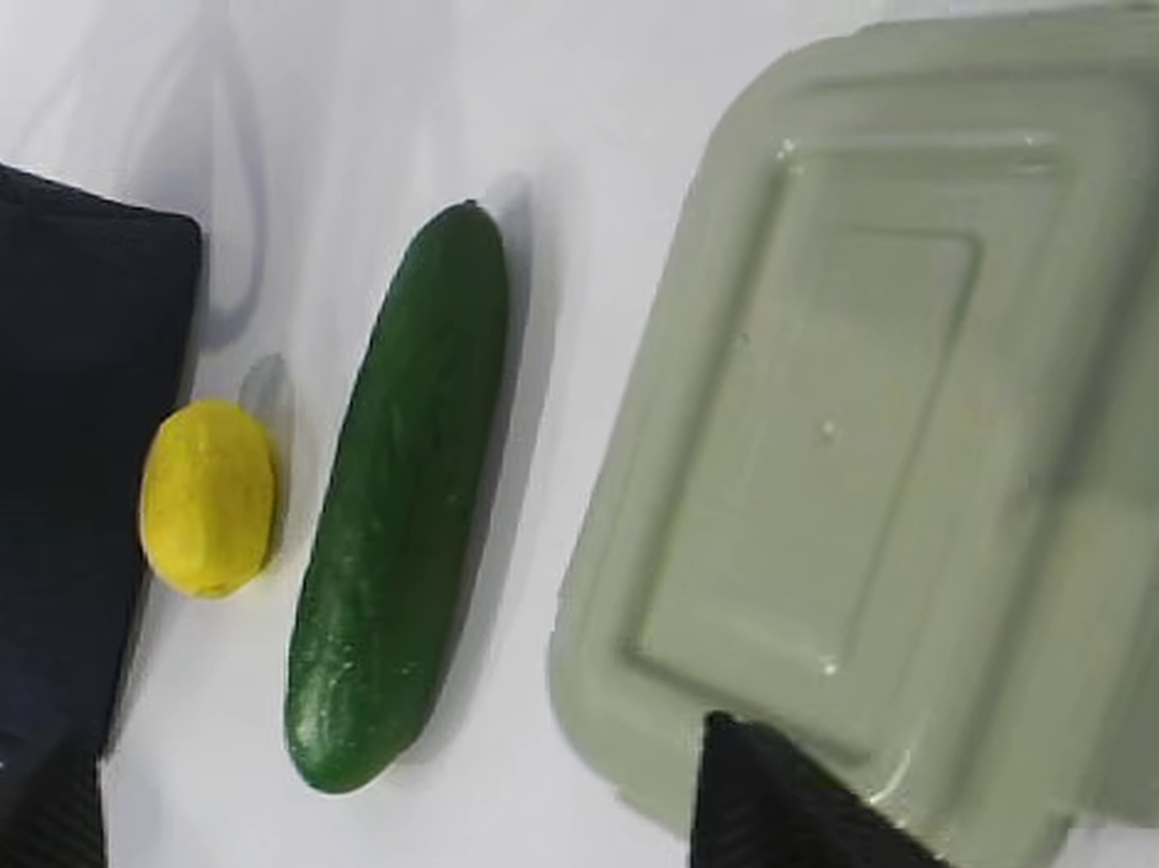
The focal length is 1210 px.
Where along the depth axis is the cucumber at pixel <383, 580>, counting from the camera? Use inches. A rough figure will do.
Approximately 13 inches.
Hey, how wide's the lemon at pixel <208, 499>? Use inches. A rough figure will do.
About 2 inches, judging by the image.
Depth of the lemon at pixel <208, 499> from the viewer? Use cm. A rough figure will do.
41 centimetres.
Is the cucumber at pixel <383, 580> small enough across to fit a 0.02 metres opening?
No.
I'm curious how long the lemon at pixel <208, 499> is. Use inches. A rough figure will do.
Maybe 3 inches.
